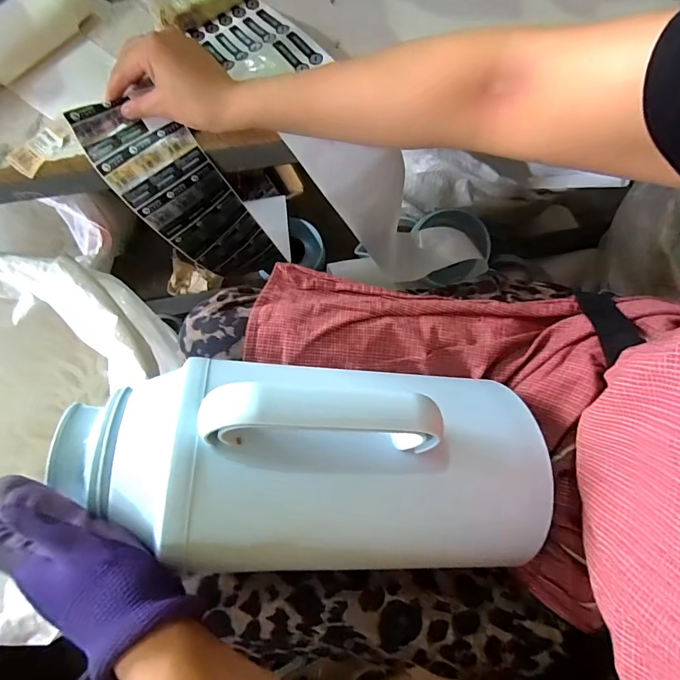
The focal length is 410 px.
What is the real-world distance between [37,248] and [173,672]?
1008mm

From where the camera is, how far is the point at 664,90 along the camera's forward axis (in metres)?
0.21

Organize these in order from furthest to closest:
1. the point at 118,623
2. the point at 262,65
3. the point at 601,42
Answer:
1. the point at 262,65
2. the point at 601,42
3. the point at 118,623

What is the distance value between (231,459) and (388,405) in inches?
4.02

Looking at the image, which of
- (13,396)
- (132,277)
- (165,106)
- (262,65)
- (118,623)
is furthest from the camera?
(132,277)

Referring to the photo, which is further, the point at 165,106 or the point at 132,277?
the point at 132,277

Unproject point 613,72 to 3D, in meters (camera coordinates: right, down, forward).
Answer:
(0.151, -0.149, 0.226)

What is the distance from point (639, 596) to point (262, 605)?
0.832 ft

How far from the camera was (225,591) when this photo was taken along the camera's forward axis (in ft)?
1.06

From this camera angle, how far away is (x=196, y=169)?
42.6cm

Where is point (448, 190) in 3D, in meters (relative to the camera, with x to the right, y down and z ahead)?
(0.207, -0.287, 0.777)

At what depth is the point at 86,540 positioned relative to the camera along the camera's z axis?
23.3 cm

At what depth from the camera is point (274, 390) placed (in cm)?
23.1

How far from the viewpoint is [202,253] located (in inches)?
20.91

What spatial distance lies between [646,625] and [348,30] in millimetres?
563

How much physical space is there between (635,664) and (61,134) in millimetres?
611

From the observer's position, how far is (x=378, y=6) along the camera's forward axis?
45.5 centimetres

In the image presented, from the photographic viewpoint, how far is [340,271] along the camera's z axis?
0.80 metres

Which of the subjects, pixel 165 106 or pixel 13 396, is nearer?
pixel 165 106

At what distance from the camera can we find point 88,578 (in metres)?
0.23

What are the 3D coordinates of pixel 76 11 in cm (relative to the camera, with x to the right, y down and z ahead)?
(-28.4, -35.4, 41.7)

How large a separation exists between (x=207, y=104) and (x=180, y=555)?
0.36 m

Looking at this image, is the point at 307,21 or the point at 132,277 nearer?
the point at 307,21
